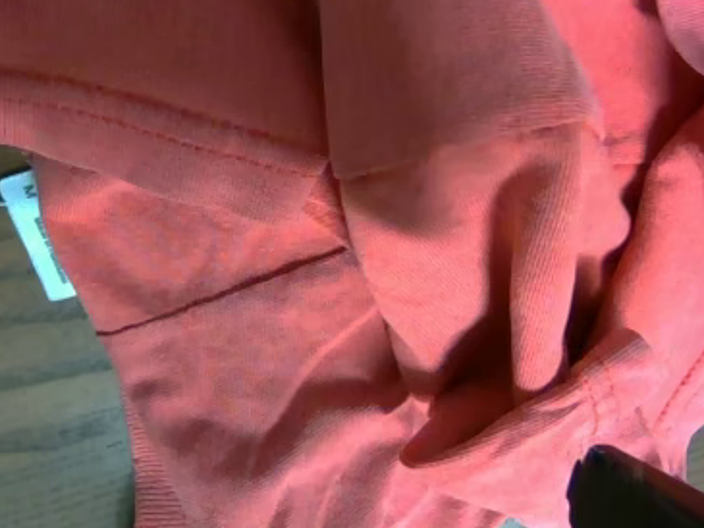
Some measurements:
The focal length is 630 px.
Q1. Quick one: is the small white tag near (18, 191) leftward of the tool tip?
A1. yes

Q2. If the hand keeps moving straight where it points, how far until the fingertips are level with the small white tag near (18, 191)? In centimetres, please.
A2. 6.8

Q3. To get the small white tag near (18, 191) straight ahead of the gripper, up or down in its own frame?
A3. up

